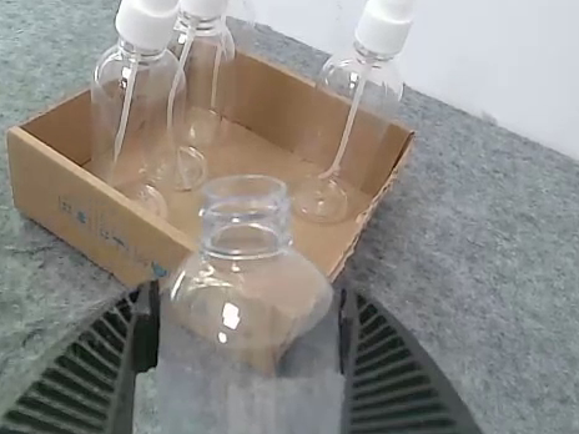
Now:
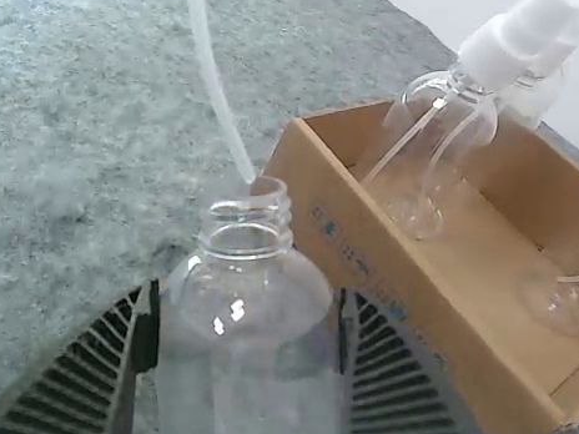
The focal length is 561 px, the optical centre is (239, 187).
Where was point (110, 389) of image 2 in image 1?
on the gripper
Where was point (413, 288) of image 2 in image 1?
[160, 246]
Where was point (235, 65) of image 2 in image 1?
out of view
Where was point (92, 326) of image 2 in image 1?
on the gripper
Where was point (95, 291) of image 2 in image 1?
out of view
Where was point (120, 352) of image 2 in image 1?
on the gripper
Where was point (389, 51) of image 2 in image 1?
hidden
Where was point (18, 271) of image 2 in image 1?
out of view
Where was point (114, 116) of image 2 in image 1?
out of view
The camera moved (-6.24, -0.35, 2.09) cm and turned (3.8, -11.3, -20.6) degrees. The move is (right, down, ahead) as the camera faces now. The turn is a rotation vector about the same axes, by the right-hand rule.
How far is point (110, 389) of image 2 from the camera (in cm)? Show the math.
Same point in image 1: it moves with the camera, so can't triangulate
Depth by eye ~ 9.7 cm
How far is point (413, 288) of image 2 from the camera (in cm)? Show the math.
Same point in image 1: (160, 246)
Lens distortion: small
Corrected for the turn = (160, 246) rotated by (-3.8, 11.3, 20.6) degrees = (246, 270)
Disparity in x = 246 - 413 = -167 px
Pixels from centre = 246 - 239 = 7 px
Depth = (focal length * move right - pixels from centre * move ahead) / disparity = (561 * (-6.24) - 7 * 2.09) / (-167) = (-3500.64 - 14.63) / (-167) = -3515.27 / (-167) = 21.0 cm
